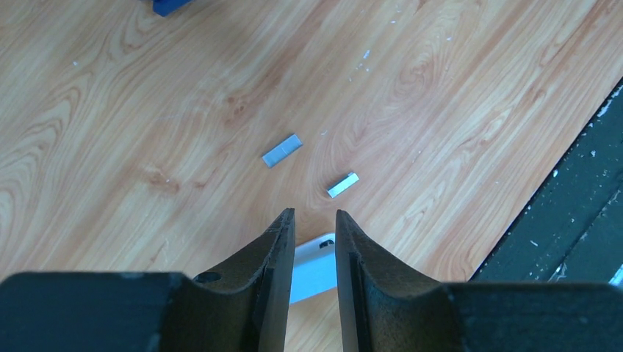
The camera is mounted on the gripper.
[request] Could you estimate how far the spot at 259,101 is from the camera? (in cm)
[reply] Its depth is about 27.5 centimetres.
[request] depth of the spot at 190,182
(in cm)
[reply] I'd estimate 27.4 centimetres.
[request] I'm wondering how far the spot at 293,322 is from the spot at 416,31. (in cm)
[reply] My estimate is 28.8 centimetres.
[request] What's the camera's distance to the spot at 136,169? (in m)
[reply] Approximately 0.268 metres.
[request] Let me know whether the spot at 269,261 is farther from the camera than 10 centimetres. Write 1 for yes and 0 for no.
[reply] 0
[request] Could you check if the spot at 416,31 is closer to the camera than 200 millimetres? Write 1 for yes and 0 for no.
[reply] 0
